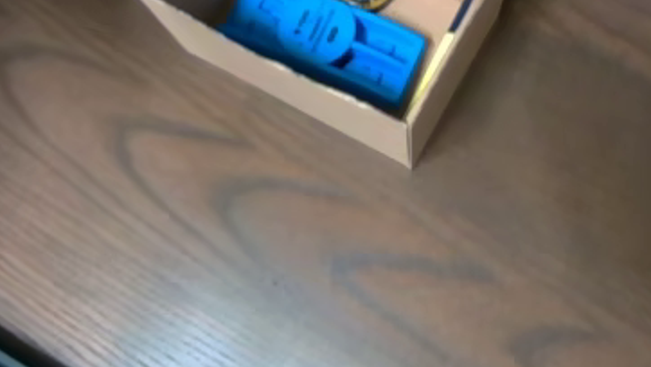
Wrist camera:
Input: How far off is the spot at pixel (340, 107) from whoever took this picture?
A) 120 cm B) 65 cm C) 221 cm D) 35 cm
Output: D
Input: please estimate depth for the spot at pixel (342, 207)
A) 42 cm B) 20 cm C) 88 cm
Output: A
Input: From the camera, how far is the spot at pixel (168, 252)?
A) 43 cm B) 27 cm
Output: A
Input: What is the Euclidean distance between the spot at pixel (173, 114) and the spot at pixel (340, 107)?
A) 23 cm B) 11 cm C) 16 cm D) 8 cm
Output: C
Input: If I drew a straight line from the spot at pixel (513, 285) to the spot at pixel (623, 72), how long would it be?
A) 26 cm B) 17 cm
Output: B
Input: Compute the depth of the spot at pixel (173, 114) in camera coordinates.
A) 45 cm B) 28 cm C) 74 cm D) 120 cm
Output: A
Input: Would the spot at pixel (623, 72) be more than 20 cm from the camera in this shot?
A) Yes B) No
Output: A
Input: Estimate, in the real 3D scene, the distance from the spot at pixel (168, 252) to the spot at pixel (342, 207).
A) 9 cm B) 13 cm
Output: B
